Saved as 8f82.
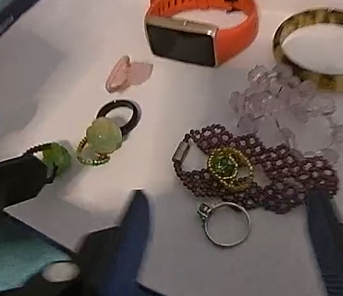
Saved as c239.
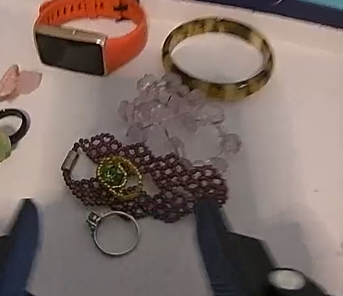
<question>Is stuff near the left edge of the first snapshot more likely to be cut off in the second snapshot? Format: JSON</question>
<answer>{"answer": "yes"}</answer>
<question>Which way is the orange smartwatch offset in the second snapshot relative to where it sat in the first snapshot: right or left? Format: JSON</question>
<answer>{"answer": "left"}</answer>
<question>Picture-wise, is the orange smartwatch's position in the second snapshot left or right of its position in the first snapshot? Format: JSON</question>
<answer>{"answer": "left"}</answer>
